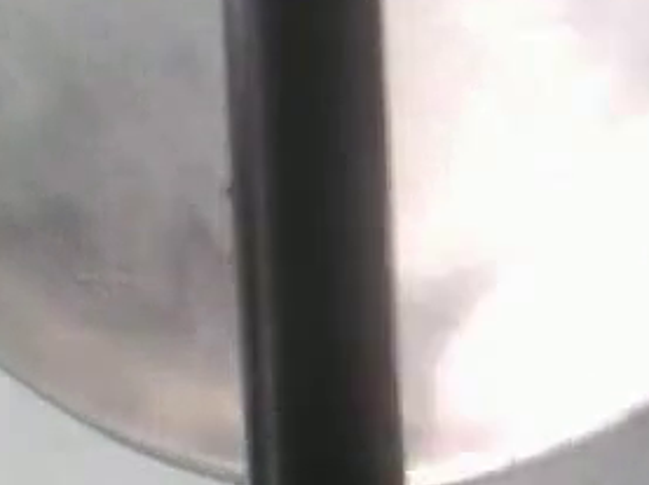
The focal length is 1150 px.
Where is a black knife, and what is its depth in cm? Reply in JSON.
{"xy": [315, 312], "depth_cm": 10.9}
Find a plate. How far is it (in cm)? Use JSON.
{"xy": [31, 172], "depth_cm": 23.0}
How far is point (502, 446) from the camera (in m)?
0.156
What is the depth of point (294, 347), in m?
0.109
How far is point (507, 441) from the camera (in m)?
0.156
